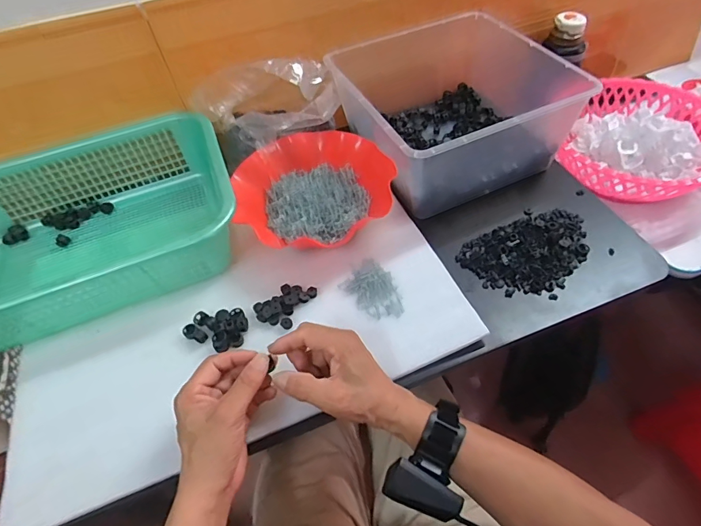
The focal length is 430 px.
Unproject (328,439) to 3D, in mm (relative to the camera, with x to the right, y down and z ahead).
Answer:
(-25, 216, 528)

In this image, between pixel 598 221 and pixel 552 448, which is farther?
pixel 552 448

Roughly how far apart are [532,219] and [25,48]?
0.74 m

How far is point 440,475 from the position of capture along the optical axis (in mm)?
396

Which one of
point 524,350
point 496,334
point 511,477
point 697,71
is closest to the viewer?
point 511,477

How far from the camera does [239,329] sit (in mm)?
515

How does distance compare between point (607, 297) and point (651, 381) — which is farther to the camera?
point (651, 381)

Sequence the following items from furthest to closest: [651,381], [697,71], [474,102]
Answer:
[651,381], [697,71], [474,102]

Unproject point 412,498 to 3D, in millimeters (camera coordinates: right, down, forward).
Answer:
(57, 214, 388)

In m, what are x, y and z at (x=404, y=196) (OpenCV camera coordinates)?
(0.080, -0.097, 0.618)

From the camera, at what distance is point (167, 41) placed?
0.61 meters

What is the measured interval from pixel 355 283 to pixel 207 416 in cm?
23.3

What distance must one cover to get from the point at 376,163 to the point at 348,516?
0.45 m

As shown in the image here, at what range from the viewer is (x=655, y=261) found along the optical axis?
54.6 centimetres

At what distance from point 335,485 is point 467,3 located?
0.77 metres

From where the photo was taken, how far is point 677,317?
1239 millimetres

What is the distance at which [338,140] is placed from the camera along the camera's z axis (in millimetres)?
652

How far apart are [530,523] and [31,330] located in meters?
0.57

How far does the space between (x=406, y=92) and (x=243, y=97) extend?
35.1cm

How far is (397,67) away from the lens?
2.764ft

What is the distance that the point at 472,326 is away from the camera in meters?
0.49

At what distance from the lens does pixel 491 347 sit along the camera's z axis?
49.0 cm

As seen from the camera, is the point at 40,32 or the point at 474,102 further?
the point at 474,102
